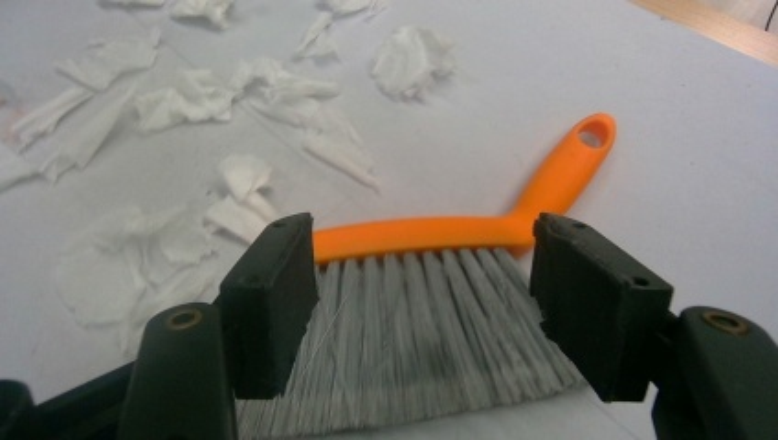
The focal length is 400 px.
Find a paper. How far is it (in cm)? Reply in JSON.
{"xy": [112, 59], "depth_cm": 23.8}
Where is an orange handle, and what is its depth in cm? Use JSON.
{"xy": [566, 171], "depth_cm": 19.8}
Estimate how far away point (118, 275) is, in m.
0.16
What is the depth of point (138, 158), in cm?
20.0
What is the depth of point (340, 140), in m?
0.21
